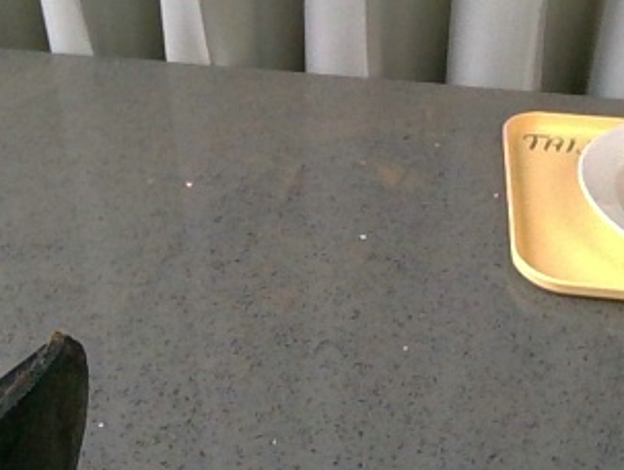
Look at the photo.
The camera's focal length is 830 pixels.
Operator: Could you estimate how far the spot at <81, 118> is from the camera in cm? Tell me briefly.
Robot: It's 69.0 cm away.
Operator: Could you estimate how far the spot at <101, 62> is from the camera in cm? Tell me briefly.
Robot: It's 78.7 cm away.
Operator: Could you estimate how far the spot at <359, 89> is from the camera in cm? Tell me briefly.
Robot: It's 73.9 cm away.
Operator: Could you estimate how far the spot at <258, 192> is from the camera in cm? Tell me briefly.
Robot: It's 59.1 cm away.
